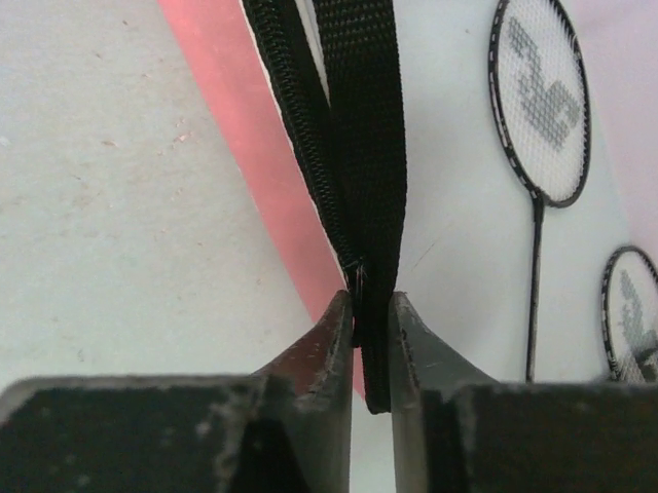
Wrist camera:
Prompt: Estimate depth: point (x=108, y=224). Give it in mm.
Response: Point (x=108, y=224) appears at a camera distance of 183 mm.

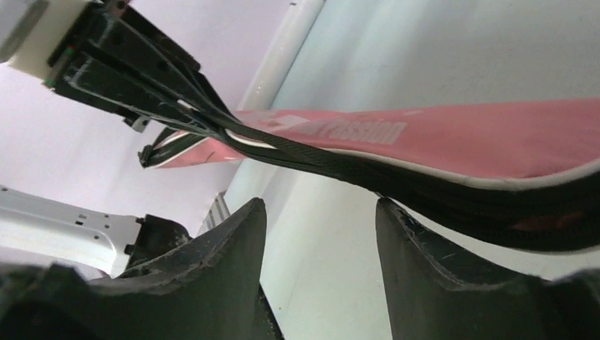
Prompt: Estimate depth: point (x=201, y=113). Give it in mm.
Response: Point (x=201, y=113) appears at a camera distance of 273 mm.

